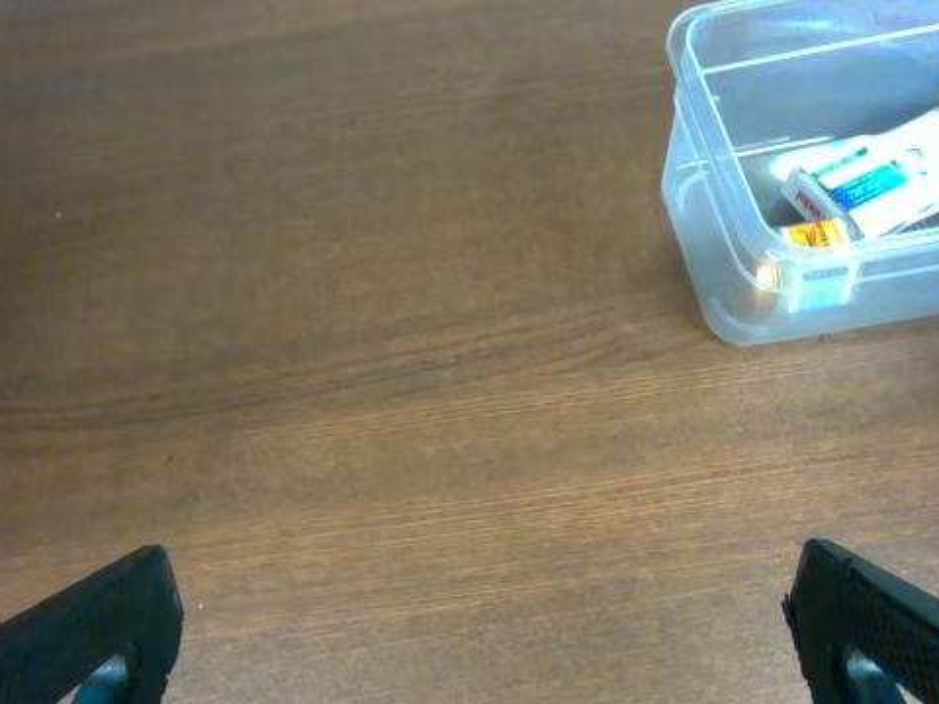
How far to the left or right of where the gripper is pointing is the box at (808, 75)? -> Right 15.7cm.
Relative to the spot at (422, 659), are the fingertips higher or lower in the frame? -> Higher.
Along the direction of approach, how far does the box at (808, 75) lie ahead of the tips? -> 27.0cm.
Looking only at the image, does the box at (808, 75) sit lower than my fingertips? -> No.
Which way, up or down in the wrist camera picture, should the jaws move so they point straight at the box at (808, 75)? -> Up.
